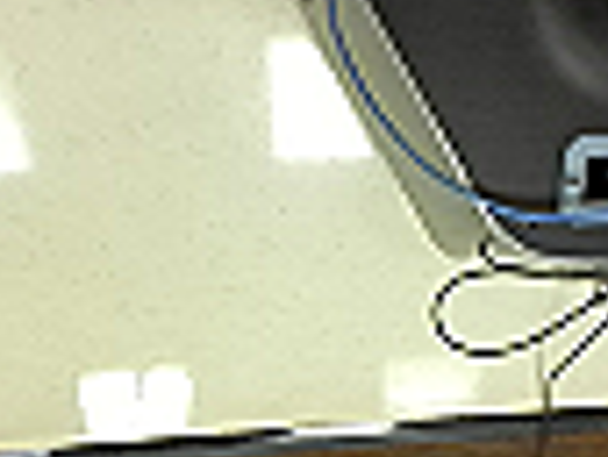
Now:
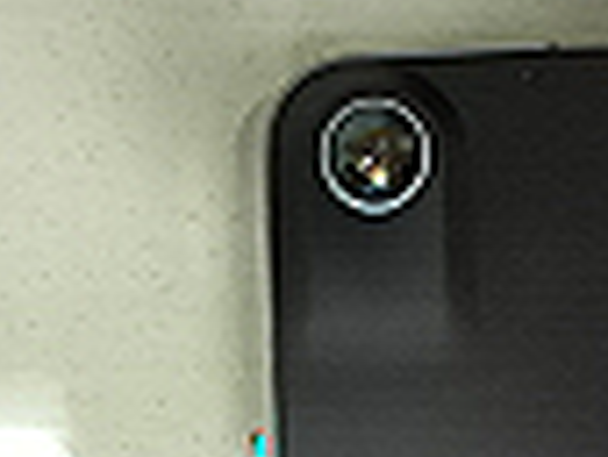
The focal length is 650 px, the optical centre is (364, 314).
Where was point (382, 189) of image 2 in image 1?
out of view
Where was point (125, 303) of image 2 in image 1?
out of view
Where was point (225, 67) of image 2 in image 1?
out of view
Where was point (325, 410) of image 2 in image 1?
out of view
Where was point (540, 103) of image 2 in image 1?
out of view
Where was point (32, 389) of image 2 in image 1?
out of view
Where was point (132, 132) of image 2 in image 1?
out of view
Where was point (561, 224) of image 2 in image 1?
out of view
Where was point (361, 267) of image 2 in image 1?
out of view
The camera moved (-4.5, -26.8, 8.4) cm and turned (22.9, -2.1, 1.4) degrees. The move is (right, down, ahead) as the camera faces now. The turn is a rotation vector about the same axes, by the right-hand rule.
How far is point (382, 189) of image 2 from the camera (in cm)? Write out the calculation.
Match in image 1: out of view, so can't triangulate
Depth by eye ~ 31.6 cm
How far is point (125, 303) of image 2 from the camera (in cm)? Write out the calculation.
Match in image 1: out of view, so can't triangulate
Depth by eye ~ 60.4 cm
